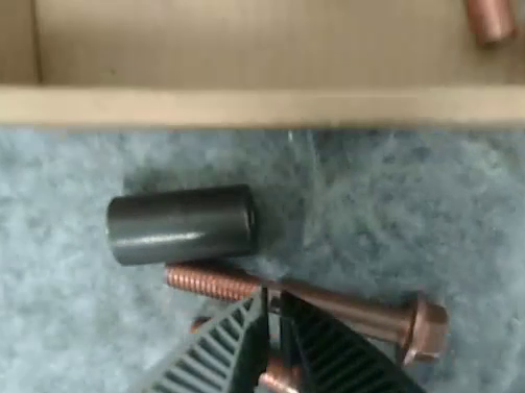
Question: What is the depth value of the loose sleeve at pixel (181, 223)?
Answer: 12.5 cm, roughly.

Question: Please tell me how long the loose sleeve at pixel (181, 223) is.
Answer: around 4.0 cm

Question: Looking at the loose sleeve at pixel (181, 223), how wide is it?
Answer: 1.9 cm wide.

